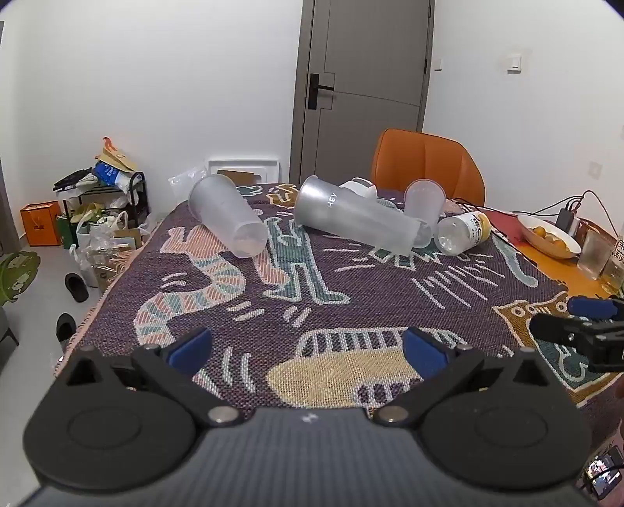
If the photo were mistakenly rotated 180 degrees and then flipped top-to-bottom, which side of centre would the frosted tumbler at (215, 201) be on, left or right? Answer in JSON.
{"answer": "right"}

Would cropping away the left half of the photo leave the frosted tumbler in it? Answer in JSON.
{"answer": "no"}

